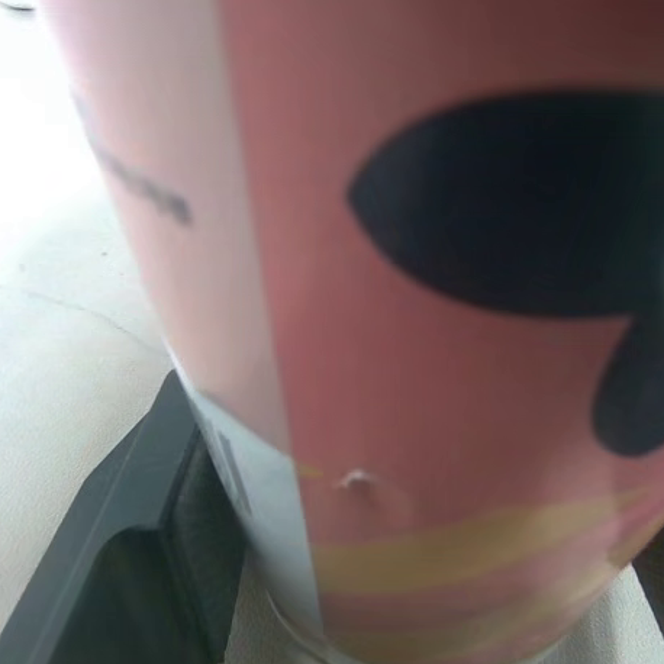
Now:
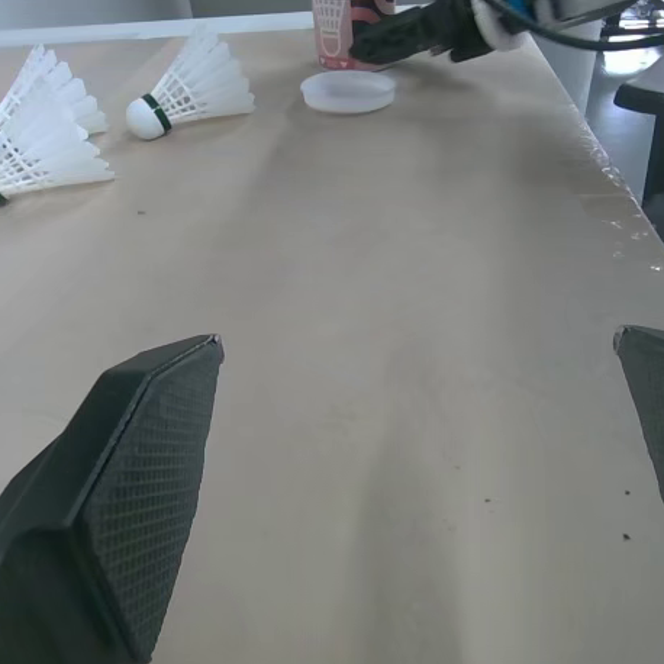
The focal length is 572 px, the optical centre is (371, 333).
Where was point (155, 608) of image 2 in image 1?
on the gripper
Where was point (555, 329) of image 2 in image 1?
out of view
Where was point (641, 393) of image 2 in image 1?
on the gripper
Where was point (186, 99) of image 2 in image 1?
out of view
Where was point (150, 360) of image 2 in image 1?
on the gripper
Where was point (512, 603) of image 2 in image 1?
out of view
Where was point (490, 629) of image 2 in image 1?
out of view
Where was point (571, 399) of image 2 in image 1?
out of view
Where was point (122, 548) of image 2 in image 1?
on the gripper
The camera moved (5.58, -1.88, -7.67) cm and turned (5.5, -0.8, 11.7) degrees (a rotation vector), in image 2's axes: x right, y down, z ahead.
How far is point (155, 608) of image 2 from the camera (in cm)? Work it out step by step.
In image 1: it moves with the camera, so can't triangulate
Depth ≈ 7.0 cm
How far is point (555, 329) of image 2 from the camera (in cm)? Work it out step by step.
In image 1: out of view, so can't triangulate
Depth ≈ 22.0 cm
